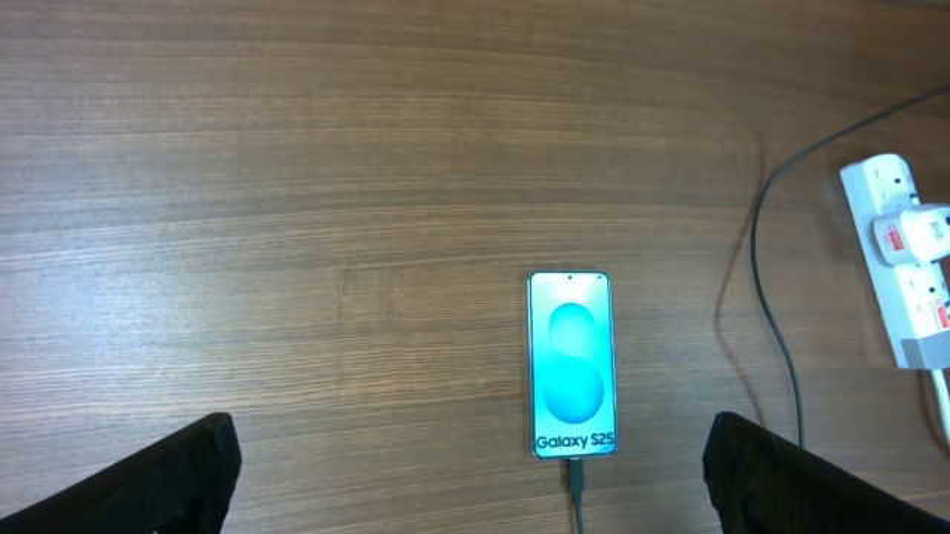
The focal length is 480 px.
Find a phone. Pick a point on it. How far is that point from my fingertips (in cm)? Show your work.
Where the fingertips would meet: at (471, 438), depth ≈ 9.5 cm
Phone: at (572, 393), depth ≈ 38.1 cm
Ahead = object depth − fingertip depth = 38.1 − 9.5 = 28.6 cm
Right of the fingertips ≈ 7.7 cm
Down from the fingertips ≈ 6.6 cm
Distance = √(ahead² + right² + down²) = √(28.6² + 7.7² + 6.6²) = 30.3 cm
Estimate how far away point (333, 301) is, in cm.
36.3
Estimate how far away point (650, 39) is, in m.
0.458
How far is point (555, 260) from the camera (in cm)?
40.4
